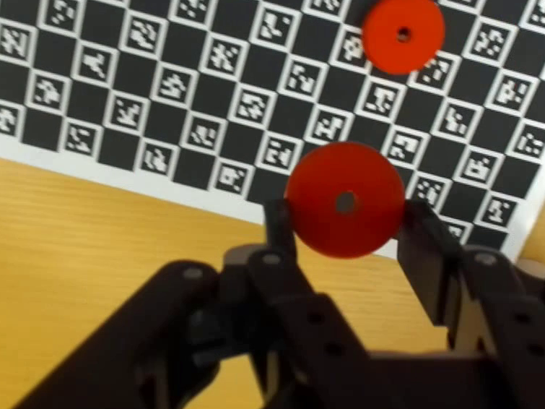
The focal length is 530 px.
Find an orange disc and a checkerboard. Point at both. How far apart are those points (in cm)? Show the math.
Orange disc: at (343, 196), depth ≈ 15.9 cm
Checkerboard: at (170, 66), depth ≈ 25.9 cm
Difference in the image plane ≈ 8.8 cm
Depth difference = 25.9 - 15.9 = 10.0 cm
Total distance = sqrt(difference in the image plane^2 + depth difference^2) = sqrt(8.8^2 + 10.0^2) = 13.3 cm
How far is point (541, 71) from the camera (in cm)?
25.5
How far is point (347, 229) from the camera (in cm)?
15.9
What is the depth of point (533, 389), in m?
0.078
